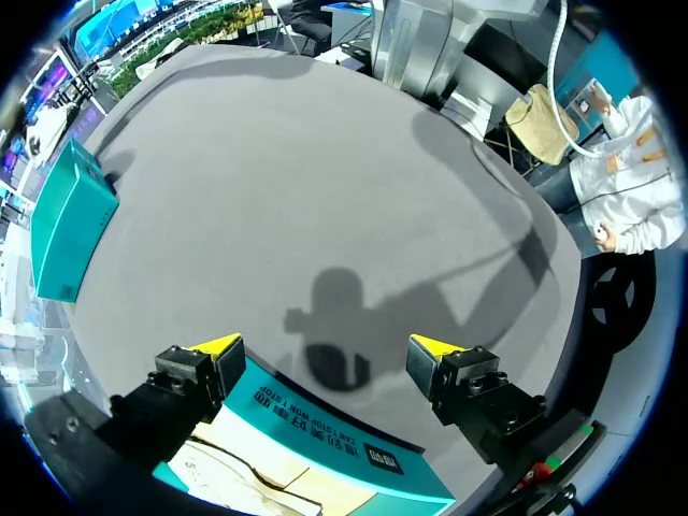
**How far would I have to move to get from the point at [216, 224] to the point at [170, 173] in a straight line, in centimetres?**
18.2 cm

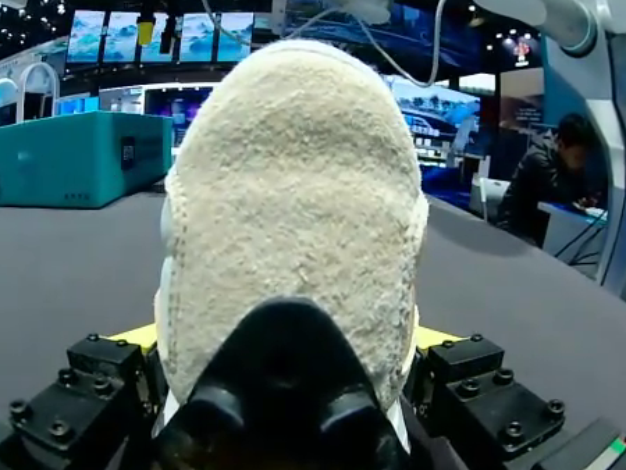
**How far would I have to move to get from the point at [504, 296] to the point at [145, 287] in a straight line, in centimetres?**
27.9 cm

